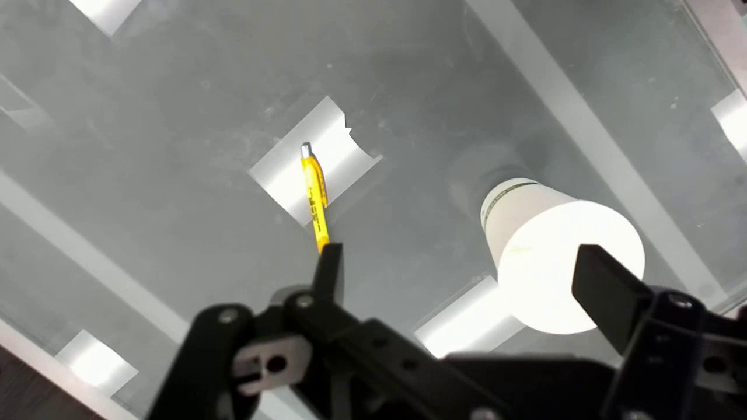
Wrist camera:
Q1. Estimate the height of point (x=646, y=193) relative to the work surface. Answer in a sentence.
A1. Its height is 0.0 centimeters.

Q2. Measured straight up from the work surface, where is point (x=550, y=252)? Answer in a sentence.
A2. Its height is 11.0 centimeters.

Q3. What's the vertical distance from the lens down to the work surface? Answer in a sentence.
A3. The camera is at 34.6 centimeters.

